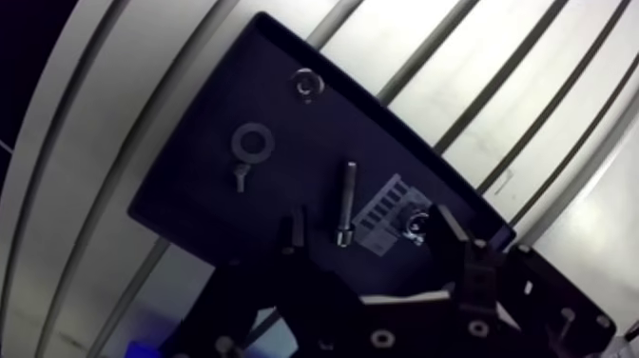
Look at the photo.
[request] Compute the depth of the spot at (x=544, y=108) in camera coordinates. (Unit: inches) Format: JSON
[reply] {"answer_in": 8.4}
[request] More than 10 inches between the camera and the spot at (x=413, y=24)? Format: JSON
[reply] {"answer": false}
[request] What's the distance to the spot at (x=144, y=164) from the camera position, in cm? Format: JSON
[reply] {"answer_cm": 20.0}
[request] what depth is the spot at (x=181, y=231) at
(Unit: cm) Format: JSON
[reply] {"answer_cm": 19.4}
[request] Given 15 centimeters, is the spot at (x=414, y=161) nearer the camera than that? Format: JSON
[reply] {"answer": false}
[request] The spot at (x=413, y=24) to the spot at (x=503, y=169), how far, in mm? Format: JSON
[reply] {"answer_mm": 121}
